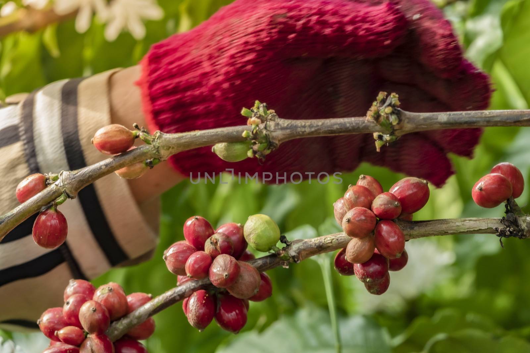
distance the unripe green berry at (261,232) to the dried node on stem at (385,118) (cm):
7.0
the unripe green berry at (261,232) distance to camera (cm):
31.3
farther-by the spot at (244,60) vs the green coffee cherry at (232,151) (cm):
5.9
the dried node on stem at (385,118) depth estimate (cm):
29.7
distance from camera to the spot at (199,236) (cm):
32.4
